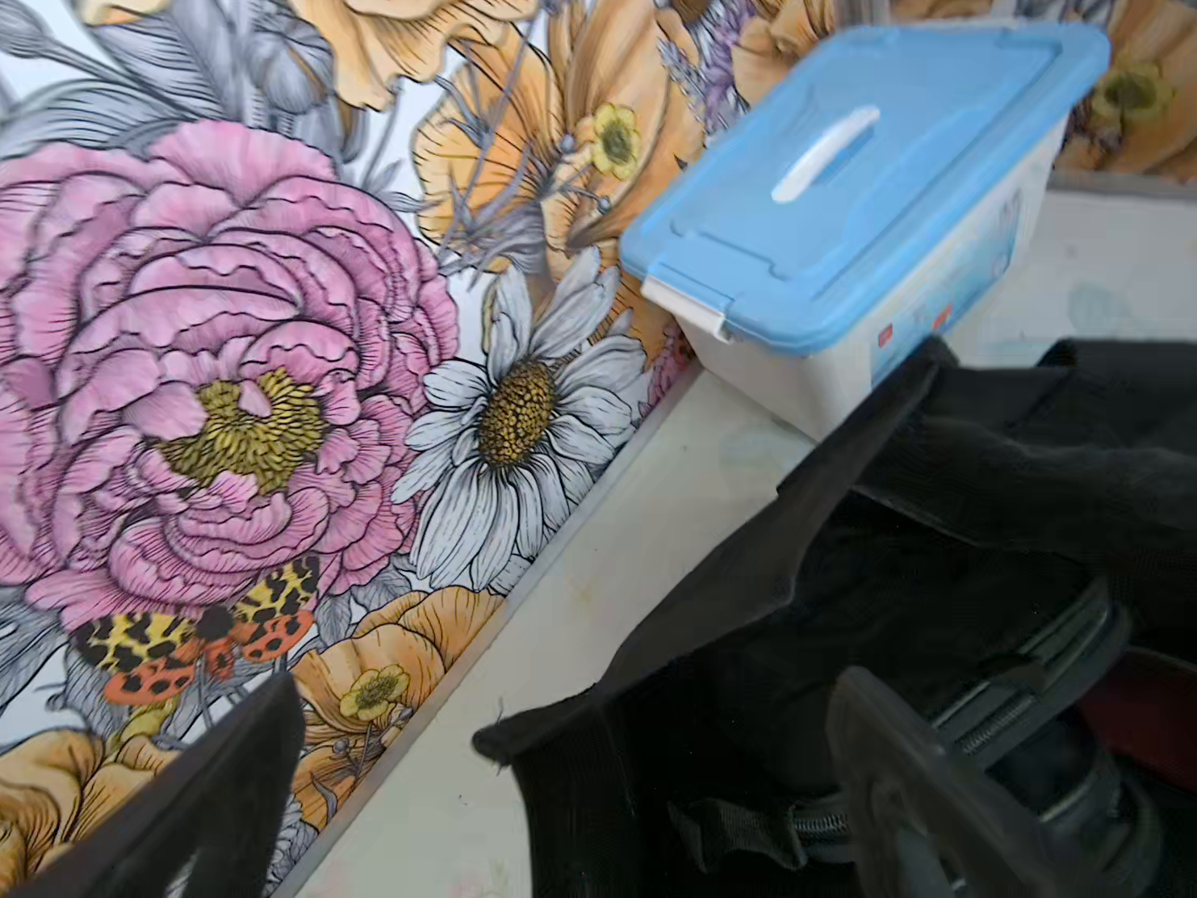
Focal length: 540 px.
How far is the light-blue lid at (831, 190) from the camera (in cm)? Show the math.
Real size ≈ 33.2 cm
Edges: (708, 308), (1006, 23)
Apparent size = √((1006 − 708)² + (308 − 23)²) = 412 px
Depth = focal length × real size ÷ apparent size = 540 × 33.2 ÷ 412 = 43.5 cm
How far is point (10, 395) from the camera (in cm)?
30.4
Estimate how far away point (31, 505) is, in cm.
32.6
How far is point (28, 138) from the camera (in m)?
0.276
